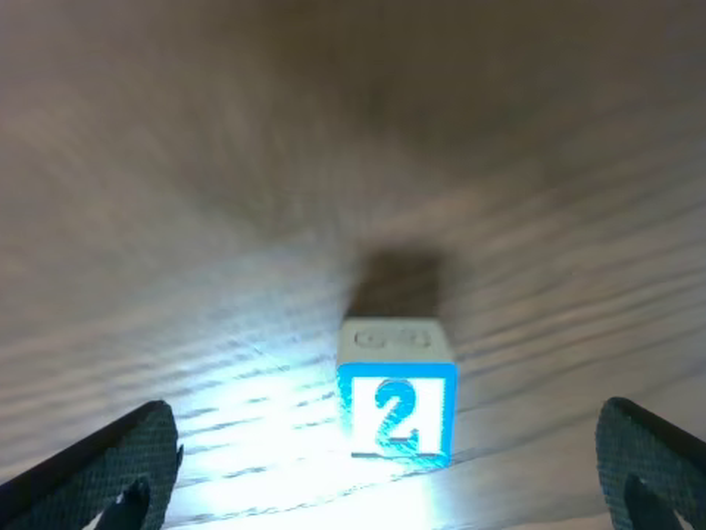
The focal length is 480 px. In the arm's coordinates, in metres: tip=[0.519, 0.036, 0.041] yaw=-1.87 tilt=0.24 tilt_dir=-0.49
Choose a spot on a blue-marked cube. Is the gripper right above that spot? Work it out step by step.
Blue-marked cube: at (399, 374)
Going straight down, the gripper lands at: (375, 392)
Error right in the image ~ 0.006 m
Error up in the image ~ 0.005 m
Image right, in the arm's axes = (cos(yaw), sin(yaw)) = (cos(-1.87), sin(-1.87)) = (-0.295, -0.956)
Image up, in the arm's axes = (-sin(yaw), cos(yaw)) = (0.956, -0.295)
Move = error right * image right + error up * image up = 0.006 * (-0.295, -0.956) + 0.005 * (0.956, -0.295) = (0.003, -0.007) m
Goal = tip + move = (0.519, 0.036) + (0.003, -0.007) = (0.522, 0.029) m
Distance to move = sqrt(0.003**2 + (-0.007)**2) = 0.008 m
Lined up (within 0.02 m)? 0.008 < 0.02, so yes
